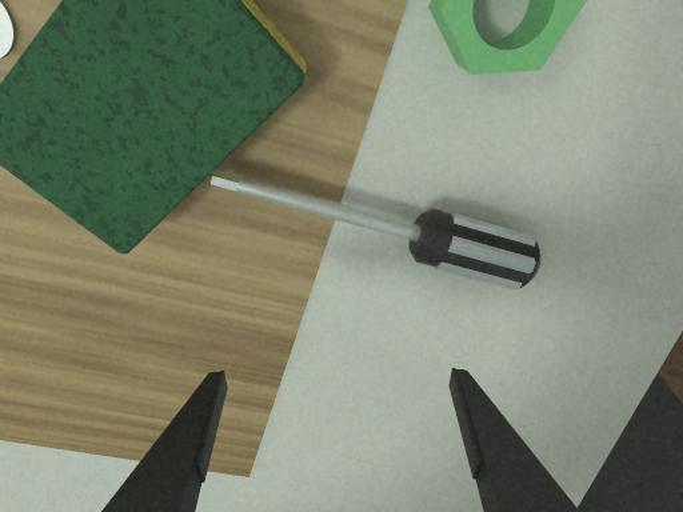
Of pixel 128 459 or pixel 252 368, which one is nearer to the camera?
pixel 252 368

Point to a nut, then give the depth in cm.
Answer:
(512, 47), 15.1 cm

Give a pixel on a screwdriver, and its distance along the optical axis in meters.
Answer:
(427, 238), 0.180 meters

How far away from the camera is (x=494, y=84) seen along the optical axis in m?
0.17

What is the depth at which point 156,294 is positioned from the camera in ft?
0.71

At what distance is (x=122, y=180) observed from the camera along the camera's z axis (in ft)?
0.52

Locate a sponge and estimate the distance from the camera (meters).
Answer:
(139, 104), 0.146 meters

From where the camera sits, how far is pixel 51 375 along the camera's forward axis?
9.39 inches

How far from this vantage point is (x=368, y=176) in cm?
19.1

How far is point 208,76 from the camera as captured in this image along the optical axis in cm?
14.2

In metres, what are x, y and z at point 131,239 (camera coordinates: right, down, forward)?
(-0.076, -0.006, 0.170)

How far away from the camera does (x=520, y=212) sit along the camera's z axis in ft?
0.66

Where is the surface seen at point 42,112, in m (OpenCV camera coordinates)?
(-0.093, -0.045, 0.146)

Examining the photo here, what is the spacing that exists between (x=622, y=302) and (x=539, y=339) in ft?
0.14

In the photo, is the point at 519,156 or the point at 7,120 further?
the point at 519,156

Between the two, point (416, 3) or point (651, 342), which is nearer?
point (416, 3)

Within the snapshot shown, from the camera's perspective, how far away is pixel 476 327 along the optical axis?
0.767ft

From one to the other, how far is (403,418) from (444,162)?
0.15 meters

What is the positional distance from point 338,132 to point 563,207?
4.03 inches

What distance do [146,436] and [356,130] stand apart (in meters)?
0.21
